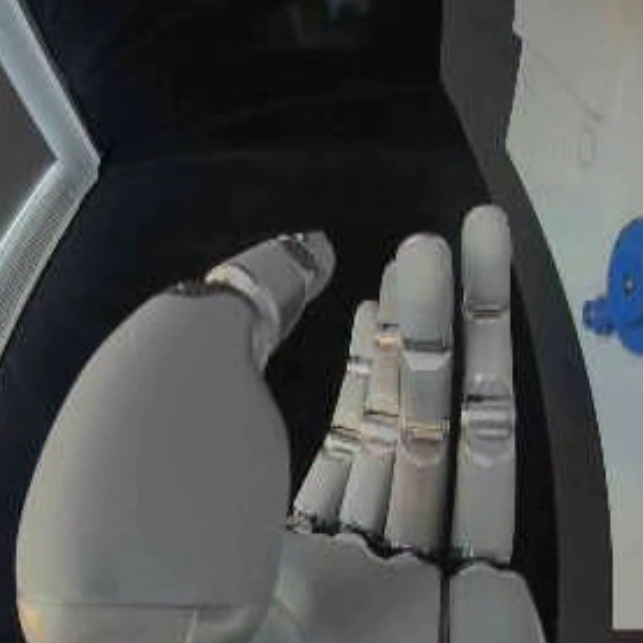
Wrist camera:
point [40, 96] range from camera	0.86 metres
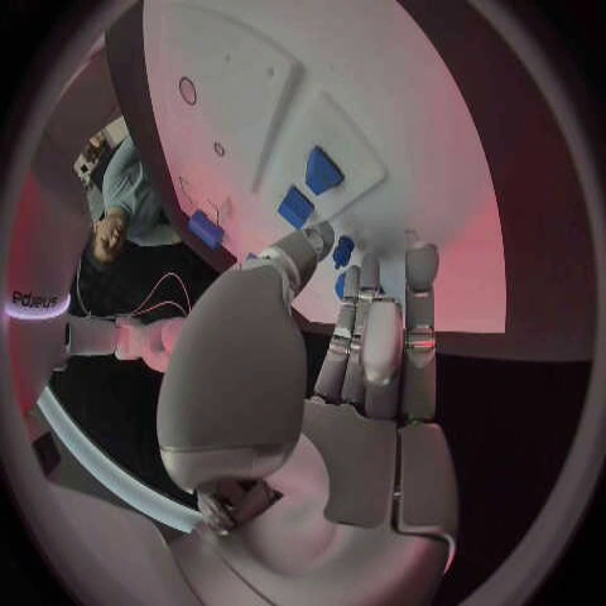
point [397, 200] range from camera	0.09 metres
